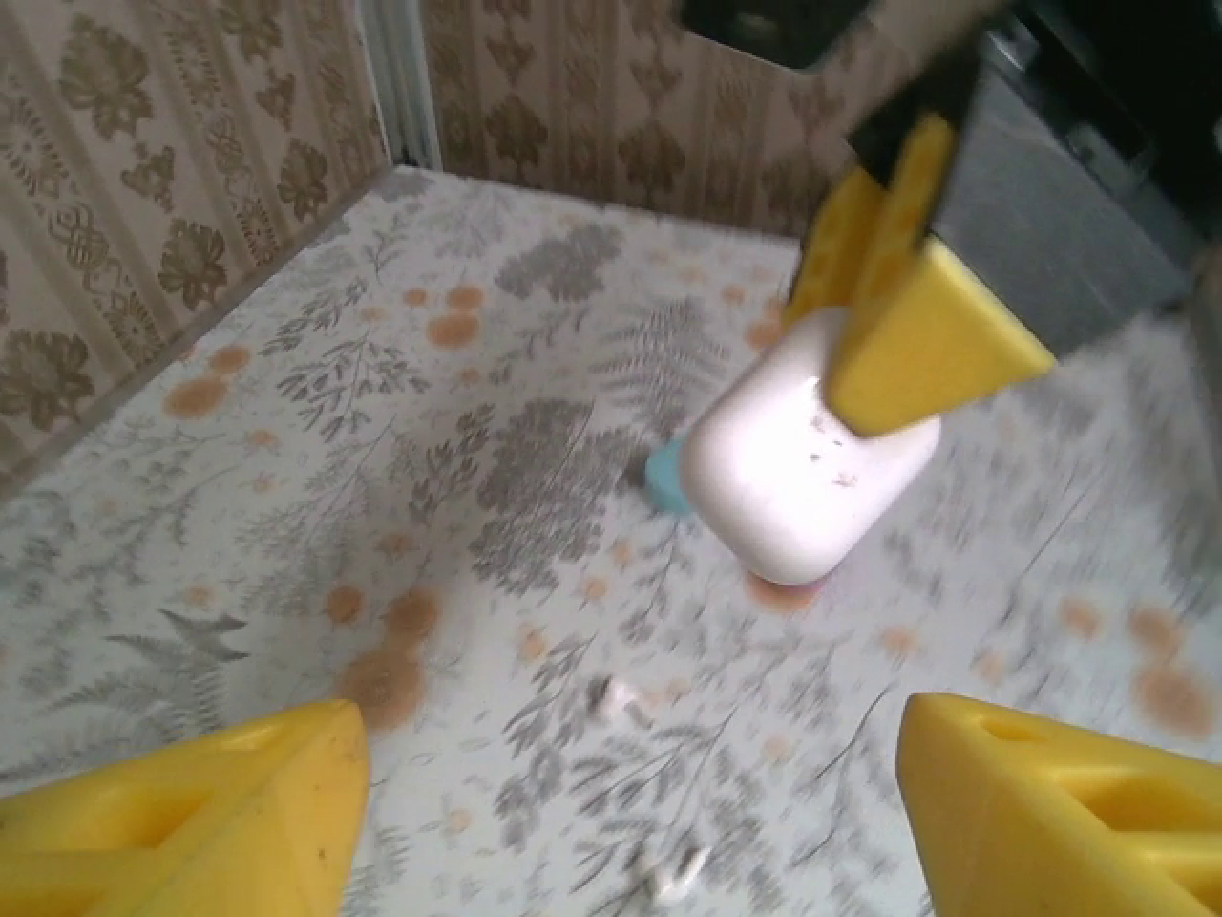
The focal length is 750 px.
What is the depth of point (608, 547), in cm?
43.0
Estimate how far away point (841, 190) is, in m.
0.191
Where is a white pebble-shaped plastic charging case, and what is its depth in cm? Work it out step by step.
Location: (791, 488)
Opposite edges: (739, 382), (876, 518)
Size in the image = √((876 − 739)² + (518 − 382)²) = 193 px
Real size ≈ 4.1 cm
Distance = focal length × real size / size in the image = 750 × 4.1 / 193 = 15.9 cm
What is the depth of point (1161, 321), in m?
0.586
